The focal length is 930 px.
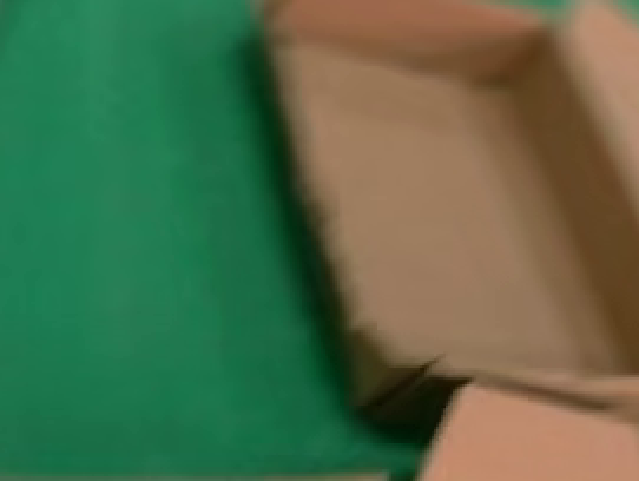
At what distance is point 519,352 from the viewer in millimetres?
491

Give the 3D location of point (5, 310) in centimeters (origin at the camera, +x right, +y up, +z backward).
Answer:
(-12.5, -2.8, -35.6)

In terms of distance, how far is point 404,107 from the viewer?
560 millimetres

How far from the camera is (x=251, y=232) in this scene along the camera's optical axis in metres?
0.45

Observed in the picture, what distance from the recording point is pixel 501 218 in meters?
0.55

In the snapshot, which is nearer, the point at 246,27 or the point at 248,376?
the point at 248,376

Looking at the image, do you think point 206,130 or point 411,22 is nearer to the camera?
point 206,130

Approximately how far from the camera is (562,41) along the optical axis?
591mm

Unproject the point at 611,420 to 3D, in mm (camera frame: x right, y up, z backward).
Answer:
(125, -79, -426)

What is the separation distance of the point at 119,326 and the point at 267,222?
0.10 meters

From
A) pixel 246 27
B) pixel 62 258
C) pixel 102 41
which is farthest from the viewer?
pixel 246 27

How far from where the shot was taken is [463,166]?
558mm

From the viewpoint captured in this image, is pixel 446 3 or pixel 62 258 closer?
pixel 62 258

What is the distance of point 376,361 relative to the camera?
0.39 meters

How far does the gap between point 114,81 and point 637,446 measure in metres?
0.30

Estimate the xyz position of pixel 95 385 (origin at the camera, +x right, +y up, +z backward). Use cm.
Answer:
(-8.9, -5.8, -35.8)

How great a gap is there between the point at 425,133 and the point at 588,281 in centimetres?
12.3

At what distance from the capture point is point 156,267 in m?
0.41

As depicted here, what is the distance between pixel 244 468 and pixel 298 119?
174mm

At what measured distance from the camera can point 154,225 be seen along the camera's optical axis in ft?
1.37

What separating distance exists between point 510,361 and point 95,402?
0.22 m

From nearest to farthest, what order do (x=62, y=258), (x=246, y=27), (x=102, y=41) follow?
(x=62, y=258)
(x=102, y=41)
(x=246, y=27)

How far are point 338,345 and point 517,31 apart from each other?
261mm
